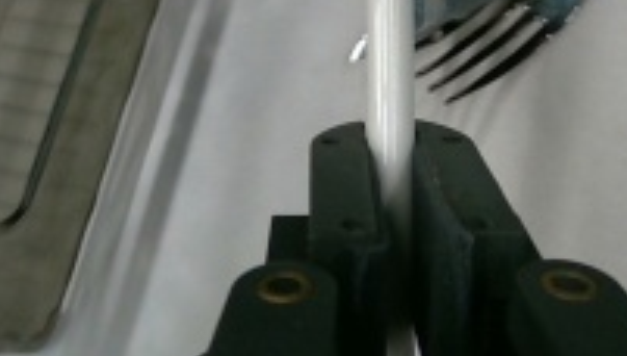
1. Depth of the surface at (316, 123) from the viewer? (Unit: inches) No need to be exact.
8 in
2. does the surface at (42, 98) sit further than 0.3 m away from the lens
no
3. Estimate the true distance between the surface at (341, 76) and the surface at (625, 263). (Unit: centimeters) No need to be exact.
9 cm
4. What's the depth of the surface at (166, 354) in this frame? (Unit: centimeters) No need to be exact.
19 cm
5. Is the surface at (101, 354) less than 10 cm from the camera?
no
